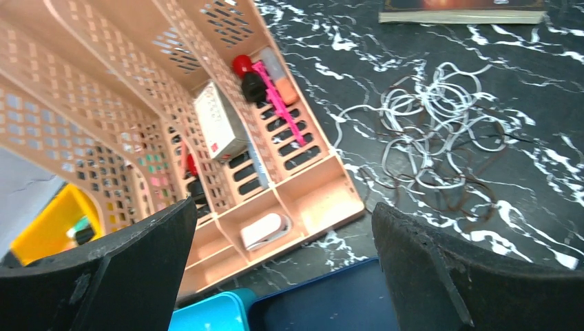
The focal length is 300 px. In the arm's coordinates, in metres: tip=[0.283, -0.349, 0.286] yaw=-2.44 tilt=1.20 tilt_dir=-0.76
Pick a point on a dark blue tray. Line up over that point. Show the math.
Dark blue tray: at (341, 301)
Going straight down, the gripper lands at: (338, 241)
Gap right in the picture ≈ 0.001 m
Gap up in the picture ≈ -0.074 m
Picture right, in the arm's axes = (cos(yaw), sin(yaw)) = (cos(-2.44), sin(-2.44)) = (-0.764, -0.645)
Picture up, in the arm's axes = (-sin(yaw), cos(yaw)) = (0.645, -0.764)
Move = gap right × picture right + gap up × picture up = 0.001 × (-0.764, -0.645) + (-0.074) × (0.645, -0.764) = (-0.048, 0.056) m
New position = tip + move = (0.283, -0.349) + (-0.048, 0.056) = (0.235, -0.293) m
Distance to move = √((-0.048)² + 0.056²) = 0.074 m
Already lined up (within 0.02 m)? 0.074 ≥ 0.02, so no
